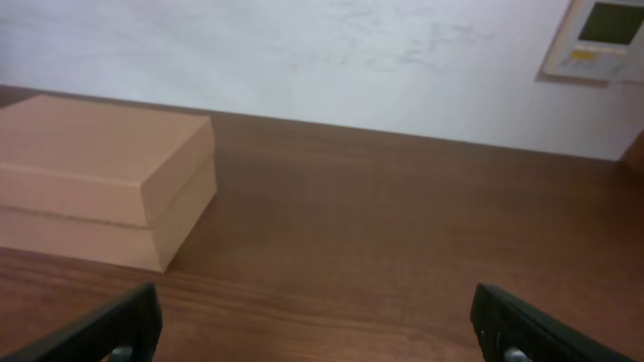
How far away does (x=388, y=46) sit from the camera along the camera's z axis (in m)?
0.541

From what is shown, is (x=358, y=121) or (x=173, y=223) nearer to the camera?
(x=173, y=223)

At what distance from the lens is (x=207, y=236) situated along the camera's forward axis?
34.3 centimetres

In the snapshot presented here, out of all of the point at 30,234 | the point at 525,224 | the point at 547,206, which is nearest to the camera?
the point at 30,234

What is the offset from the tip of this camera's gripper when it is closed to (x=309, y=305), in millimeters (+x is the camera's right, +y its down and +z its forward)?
(-8, 75, 190)

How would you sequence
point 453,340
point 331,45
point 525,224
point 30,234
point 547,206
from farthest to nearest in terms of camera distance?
point 331,45 > point 547,206 > point 525,224 > point 30,234 > point 453,340

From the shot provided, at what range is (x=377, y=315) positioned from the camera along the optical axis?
0.283 m

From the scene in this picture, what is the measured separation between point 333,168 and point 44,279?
34.7 centimetres

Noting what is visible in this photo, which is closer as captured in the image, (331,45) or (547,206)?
(547,206)

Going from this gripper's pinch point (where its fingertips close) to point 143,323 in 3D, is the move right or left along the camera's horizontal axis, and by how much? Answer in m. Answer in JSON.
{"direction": "left", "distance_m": 0.046}

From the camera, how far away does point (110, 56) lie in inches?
23.34

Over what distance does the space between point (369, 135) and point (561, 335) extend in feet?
1.811

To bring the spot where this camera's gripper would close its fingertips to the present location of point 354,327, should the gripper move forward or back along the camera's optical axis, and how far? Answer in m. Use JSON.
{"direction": "forward", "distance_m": 0.176}

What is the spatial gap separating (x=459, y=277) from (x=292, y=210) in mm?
196

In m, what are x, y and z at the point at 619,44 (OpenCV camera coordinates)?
(0.462, -0.208, 0.499)

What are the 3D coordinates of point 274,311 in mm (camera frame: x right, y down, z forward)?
(-38, 112, 276)

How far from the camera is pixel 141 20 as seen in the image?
1.820 ft

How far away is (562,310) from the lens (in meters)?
0.307

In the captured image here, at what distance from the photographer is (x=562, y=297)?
0.320 m

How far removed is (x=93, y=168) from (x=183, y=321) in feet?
0.459

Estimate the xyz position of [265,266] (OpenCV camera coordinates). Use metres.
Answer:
(-0.052, 0.084, 0.316)

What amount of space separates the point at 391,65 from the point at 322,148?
0.615ft

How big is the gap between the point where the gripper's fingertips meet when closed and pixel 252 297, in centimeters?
21.1

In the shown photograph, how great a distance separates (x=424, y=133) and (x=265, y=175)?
33.0cm

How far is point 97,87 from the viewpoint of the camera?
0.628 m

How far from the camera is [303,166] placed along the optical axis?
1.589 ft

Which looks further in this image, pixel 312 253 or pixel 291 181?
pixel 291 181
